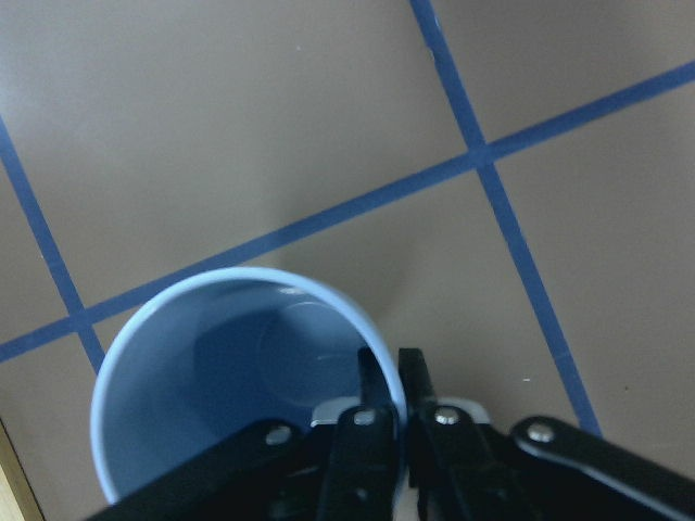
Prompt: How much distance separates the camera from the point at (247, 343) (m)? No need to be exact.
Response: About 0.21 m from the camera.

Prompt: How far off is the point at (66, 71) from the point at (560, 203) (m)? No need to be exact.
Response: roughly 0.28 m

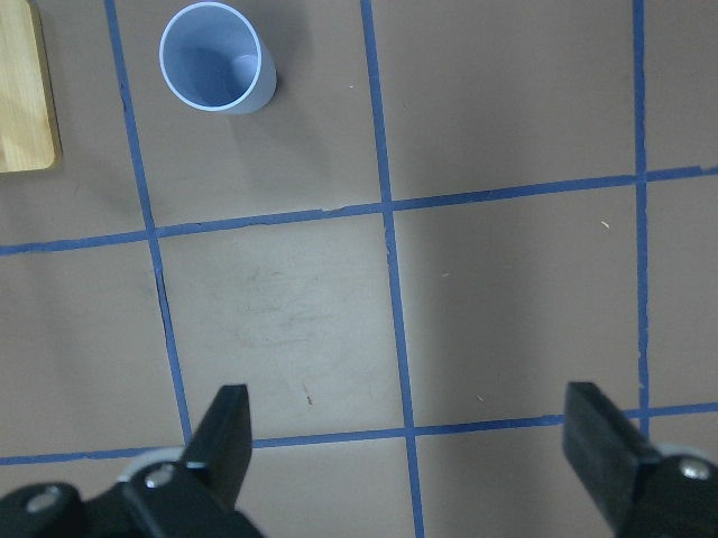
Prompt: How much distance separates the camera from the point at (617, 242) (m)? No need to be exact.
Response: About 0.50 m from the camera.

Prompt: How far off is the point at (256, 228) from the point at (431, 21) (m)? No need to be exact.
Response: roughly 0.25 m

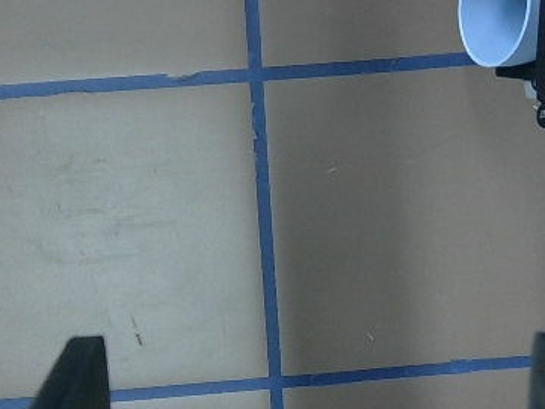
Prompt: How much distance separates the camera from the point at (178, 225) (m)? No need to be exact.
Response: About 0.52 m from the camera.

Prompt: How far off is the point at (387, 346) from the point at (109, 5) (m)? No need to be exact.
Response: roughly 0.32 m

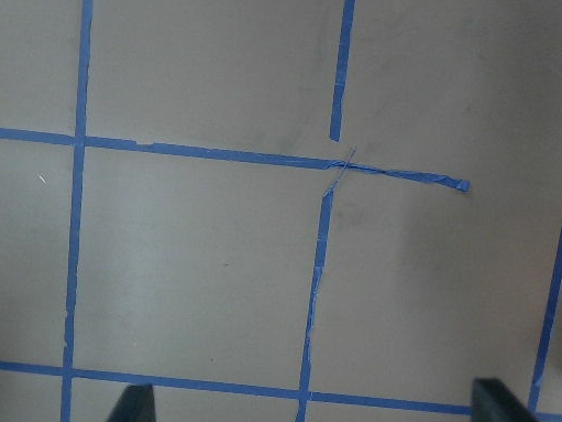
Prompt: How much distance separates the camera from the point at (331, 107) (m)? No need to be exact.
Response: About 0.49 m from the camera.

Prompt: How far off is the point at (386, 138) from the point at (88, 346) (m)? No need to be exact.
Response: roughly 0.36 m

